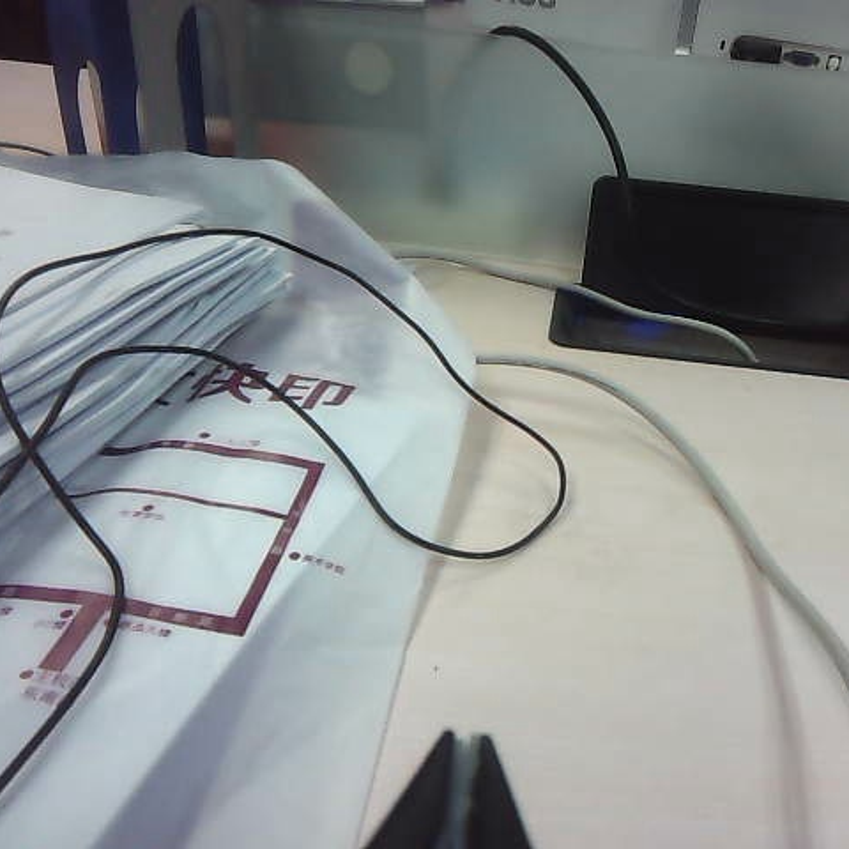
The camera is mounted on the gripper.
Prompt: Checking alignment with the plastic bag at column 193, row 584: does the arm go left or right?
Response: left

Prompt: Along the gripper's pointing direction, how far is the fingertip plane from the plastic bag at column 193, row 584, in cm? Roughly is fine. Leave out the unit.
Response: 16

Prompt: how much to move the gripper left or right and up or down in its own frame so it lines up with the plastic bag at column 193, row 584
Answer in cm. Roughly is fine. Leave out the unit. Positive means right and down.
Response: -12, 11

